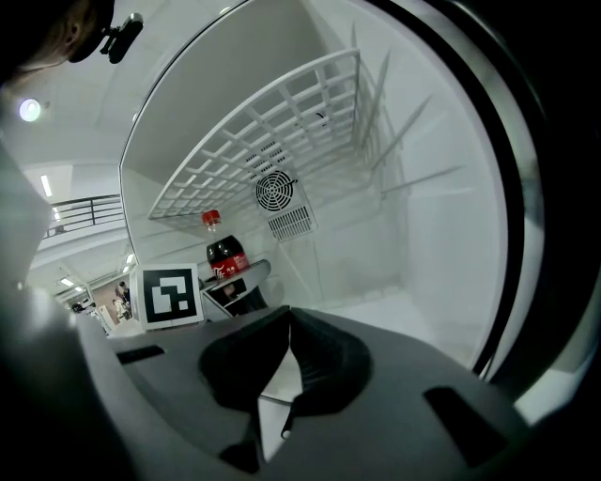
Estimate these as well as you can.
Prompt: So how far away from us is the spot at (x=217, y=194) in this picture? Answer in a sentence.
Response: The distance between the lens and the spot at (x=217, y=194) is 9.9 inches.

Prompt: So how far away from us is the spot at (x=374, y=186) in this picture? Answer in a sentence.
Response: The distance between the lens and the spot at (x=374, y=186) is 8.4 inches.

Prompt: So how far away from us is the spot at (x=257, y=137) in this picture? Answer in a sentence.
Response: The distance between the lens and the spot at (x=257, y=137) is 10.0 inches.

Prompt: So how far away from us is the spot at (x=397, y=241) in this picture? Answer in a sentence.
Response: The distance between the lens and the spot at (x=397, y=241) is 7.6 inches.

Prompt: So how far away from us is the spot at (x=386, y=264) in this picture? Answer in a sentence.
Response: The distance between the lens and the spot at (x=386, y=264) is 9.2 inches.

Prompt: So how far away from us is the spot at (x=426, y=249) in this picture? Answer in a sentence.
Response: The distance between the lens and the spot at (x=426, y=249) is 4.2 inches.

